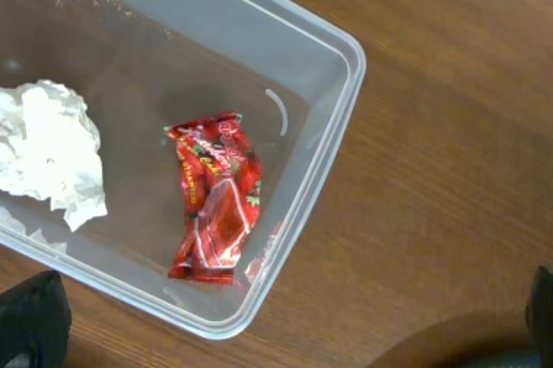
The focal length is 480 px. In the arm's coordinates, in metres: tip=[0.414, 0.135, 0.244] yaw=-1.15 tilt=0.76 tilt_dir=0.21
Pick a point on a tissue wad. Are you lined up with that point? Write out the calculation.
Tissue wad: at (35, 132)
Going straight down, the gripper lands at: (232, 272)
Offset right in the picture ≈ -0.123 m
Offset up in the picture ≈ 0.080 m
Picture right, in the arm's axes = (cos(yaw), sin(yaw)) = (cos(-1.15), sin(-1.15)) = (0.408, -0.913)
Picture up, in the arm's axes = (-sin(yaw), cos(yaw)) = (0.913, 0.408)
Move = offset right × picture right + offset up × picture up = -0.123 × (0.408, -0.913) + 0.080 × (0.913, 0.408) = (0.023, 0.145) m
Goal = tip + move = (0.414, 0.135) + (0.023, 0.145) = (0.437, 0.280) m
Distance to move = √(0.023² + 0.145²) = 0.147 m
Lined up (within 0.02 m)? 0.147 ≥ 0.02, so no
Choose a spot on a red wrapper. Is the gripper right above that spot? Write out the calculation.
Red wrapper: at (221, 164)
Going straight down, the gripper lands at: (232, 272)
Offset right in the picture ≈ -0.011 m
Offset up in the picture ≈ 0.070 m
Picture right, in the arm's axes = (cos(yaw), sin(yaw)) = (cos(-1.15), sin(-1.15)) = (0.408, -0.913)
Picture up, in the arm's axes = (-sin(yaw), cos(yaw)) = (0.913, 0.408)
Move = offset right × picture right + offset up × picture up = -0.011 × (0.408, -0.913) + 0.070 × (0.913, 0.408) = (0.059, 0.039) m
Goal = tip + move = (0.414, 0.135) + (0.059, 0.039) = (0.473, 0.174) m
Distance to move = √(0.059² + 0.039²) = 0.071 m
Lined up (within 0.02 m)? 0.071 ≥ 0.02, so no
